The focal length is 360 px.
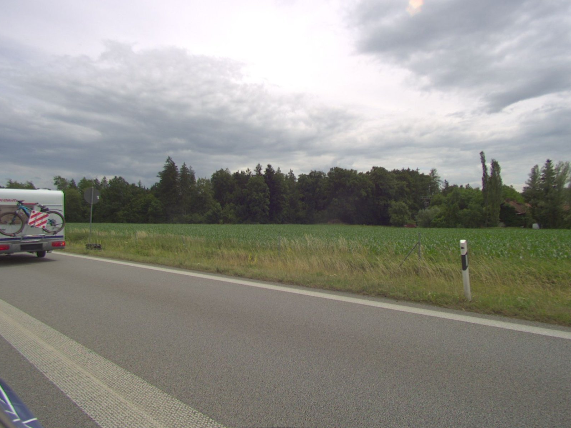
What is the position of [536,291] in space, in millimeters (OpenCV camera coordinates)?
(5763, 1723, 8201)

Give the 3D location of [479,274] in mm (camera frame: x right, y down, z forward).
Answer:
(5671, 1724, 10471)

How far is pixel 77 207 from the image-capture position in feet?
37.1

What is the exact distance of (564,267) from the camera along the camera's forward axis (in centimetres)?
1096

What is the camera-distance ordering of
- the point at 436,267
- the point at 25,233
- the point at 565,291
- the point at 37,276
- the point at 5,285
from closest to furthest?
1. the point at 565,291
2. the point at 5,285
3. the point at 37,276
4. the point at 25,233
5. the point at 436,267

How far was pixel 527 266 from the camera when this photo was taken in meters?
11.4

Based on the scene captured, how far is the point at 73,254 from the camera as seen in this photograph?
1118 cm

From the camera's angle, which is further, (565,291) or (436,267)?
(436,267)

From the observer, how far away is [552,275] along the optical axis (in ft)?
31.0

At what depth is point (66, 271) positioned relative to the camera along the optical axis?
33.6 feet

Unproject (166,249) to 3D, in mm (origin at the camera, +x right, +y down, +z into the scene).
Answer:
(-7038, 2030, 21024)

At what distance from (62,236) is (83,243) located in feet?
2.38

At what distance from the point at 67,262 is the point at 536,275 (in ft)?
48.6

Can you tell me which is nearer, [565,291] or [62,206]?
[565,291]

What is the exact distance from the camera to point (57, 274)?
979cm

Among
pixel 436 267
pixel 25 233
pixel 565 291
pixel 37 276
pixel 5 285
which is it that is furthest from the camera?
pixel 436 267

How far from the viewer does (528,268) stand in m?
10.1

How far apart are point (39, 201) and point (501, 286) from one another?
40.1 ft

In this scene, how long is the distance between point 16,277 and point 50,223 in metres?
1.64

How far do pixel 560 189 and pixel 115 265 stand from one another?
96149 millimetres

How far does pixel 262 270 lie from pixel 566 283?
353 inches

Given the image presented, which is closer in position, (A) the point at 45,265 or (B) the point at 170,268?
(B) the point at 170,268

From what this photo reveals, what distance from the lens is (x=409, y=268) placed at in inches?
477
